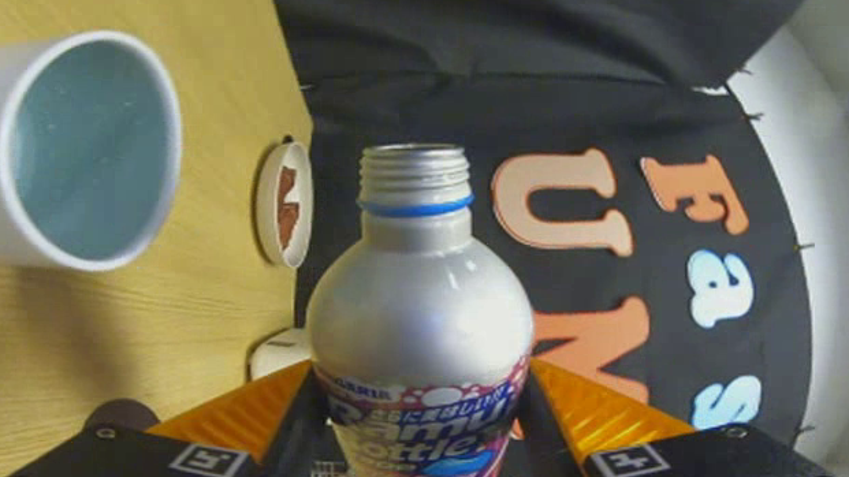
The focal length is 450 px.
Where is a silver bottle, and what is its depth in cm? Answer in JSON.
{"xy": [420, 310], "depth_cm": 10.3}
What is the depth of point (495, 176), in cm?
90.5
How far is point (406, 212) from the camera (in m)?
0.11
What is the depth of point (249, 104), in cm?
47.3
